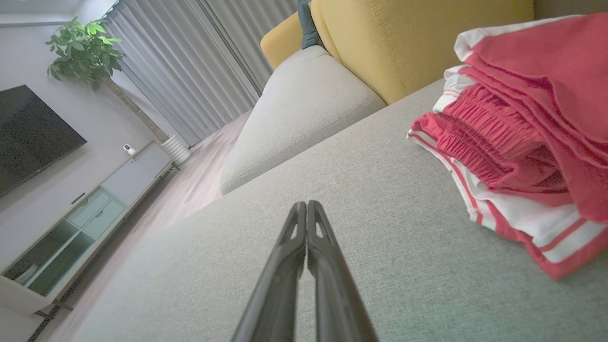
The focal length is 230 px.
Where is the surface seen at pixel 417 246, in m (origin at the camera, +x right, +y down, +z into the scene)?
(0.093, 0.047, 0.190)

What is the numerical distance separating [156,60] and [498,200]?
436.4 cm

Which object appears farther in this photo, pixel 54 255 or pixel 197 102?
pixel 197 102

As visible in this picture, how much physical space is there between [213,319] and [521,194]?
306mm

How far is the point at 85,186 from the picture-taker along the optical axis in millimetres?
2254

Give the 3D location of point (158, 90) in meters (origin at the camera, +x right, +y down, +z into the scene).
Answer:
(-2.271, -1.553, 3.589)

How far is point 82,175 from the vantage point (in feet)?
7.452

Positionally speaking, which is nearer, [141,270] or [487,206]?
[487,206]

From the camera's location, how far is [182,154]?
334.1cm

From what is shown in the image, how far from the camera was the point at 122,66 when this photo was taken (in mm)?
3373

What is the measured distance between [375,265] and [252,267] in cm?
14.8

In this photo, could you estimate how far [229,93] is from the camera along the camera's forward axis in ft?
12.010

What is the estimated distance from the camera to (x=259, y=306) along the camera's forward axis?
0.059 meters

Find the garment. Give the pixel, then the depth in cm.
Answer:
(518, 137), 13.4 cm

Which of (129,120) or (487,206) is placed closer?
(487,206)

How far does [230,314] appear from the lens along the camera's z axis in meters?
0.247

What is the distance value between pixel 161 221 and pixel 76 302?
79.6 cm

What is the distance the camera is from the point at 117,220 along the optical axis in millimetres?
2118
